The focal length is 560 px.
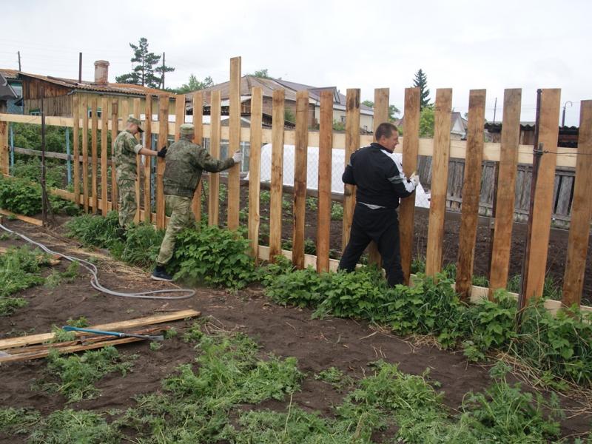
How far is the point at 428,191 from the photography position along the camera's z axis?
1748 centimetres

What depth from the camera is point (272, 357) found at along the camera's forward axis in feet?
15.2

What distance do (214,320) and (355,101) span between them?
2.82 m

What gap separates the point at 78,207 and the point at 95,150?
141 cm

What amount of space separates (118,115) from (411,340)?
680 cm

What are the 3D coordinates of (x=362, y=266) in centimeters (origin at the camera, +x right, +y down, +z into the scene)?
(73, 50, 625)

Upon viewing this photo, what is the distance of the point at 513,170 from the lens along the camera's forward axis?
523 centimetres

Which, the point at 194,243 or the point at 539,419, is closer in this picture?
the point at 539,419

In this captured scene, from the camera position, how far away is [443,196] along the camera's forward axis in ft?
18.7

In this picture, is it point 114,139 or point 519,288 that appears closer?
point 519,288

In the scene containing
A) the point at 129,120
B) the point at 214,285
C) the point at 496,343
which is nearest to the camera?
the point at 496,343

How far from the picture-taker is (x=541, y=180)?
512 cm

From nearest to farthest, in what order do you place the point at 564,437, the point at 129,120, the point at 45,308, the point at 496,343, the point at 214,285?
the point at 564,437 → the point at 496,343 → the point at 45,308 → the point at 214,285 → the point at 129,120

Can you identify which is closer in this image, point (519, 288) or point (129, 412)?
point (129, 412)

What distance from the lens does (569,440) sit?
143 inches

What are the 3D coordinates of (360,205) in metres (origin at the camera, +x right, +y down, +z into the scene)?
(0.69, -0.18, 6.02)

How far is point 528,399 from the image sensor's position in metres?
3.71

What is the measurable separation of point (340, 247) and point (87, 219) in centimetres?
449

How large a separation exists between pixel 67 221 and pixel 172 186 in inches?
153

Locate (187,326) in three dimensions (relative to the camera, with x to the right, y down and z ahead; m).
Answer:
(-1.07, 1.03, 5.54)

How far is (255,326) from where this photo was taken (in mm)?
5516

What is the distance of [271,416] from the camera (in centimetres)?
361

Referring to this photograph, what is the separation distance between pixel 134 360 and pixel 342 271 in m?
2.42
